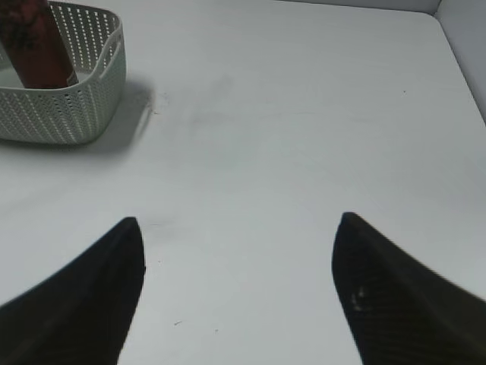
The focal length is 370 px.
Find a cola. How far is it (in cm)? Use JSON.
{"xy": [36, 46], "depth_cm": 34.2}
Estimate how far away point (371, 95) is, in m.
0.48
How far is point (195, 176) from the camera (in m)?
0.39
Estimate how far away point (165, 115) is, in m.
0.44
